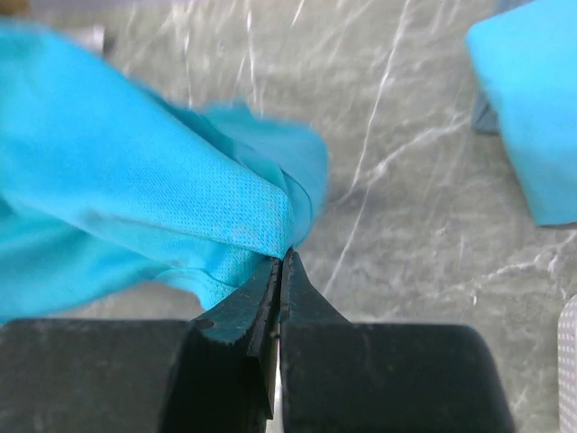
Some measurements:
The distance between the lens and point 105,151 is 7 inches.
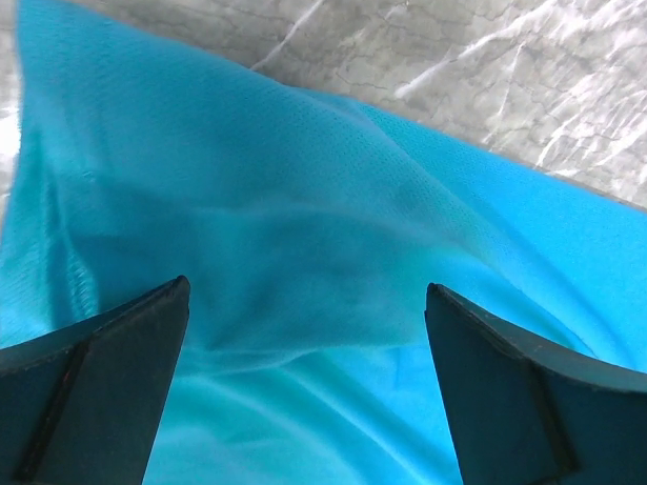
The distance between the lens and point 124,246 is 6 inches.
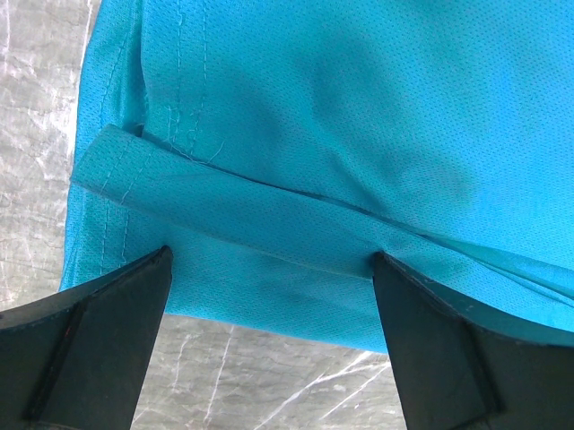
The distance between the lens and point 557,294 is 7 inches.
